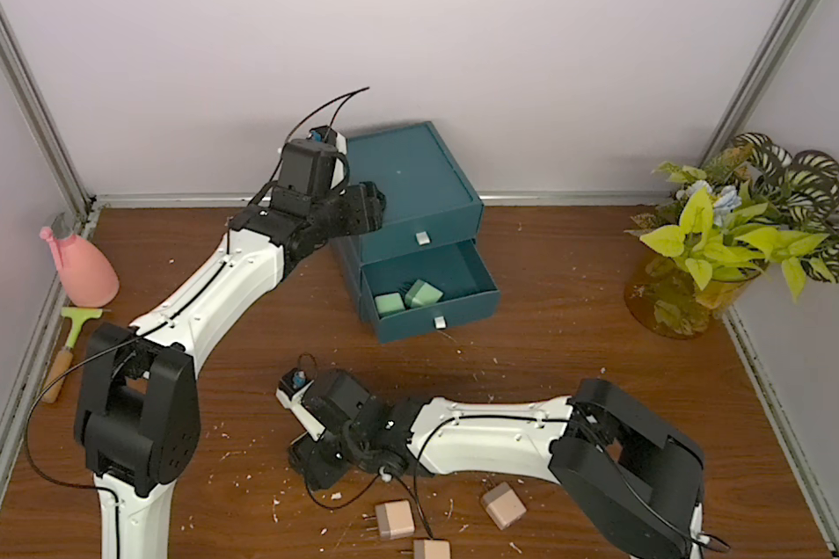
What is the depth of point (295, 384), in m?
0.819
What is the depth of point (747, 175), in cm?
96.0
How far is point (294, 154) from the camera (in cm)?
72.1
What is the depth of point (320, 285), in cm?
110.5
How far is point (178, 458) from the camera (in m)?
0.553
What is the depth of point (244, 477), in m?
0.892
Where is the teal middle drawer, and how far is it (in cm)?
(470, 299), 90.1 cm
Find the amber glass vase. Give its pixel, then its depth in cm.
(689, 280), 79.9 cm
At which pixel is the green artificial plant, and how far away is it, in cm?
(761, 202), 86.9 cm
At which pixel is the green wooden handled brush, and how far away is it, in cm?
(74, 313), 108.1 cm
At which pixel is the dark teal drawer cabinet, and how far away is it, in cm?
(423, 264), 91.8 cm
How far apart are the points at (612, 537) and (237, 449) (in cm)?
54.9
